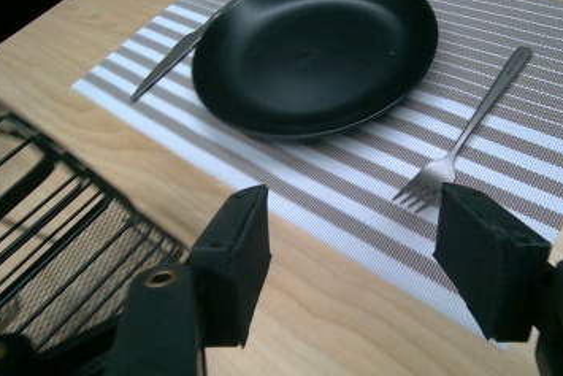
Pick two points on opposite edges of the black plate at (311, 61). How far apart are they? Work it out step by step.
True span ≈ 19.7 cm
Edge pixels: (194, 67), (427, 67)
Span in pixels = 427 - 194 = 233 px
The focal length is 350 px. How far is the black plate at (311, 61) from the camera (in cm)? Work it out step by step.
Depth = focal length × true span / span in pixels = 350 × 19.7 / 233 = 29.6 cm
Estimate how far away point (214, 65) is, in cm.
30.9
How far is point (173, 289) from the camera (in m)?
0.06
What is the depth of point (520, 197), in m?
0.22
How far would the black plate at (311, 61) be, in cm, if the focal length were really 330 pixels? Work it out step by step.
Depth = focal length × true span / span in pixels = 330 × 19.7 / 233 = 27.9 cm
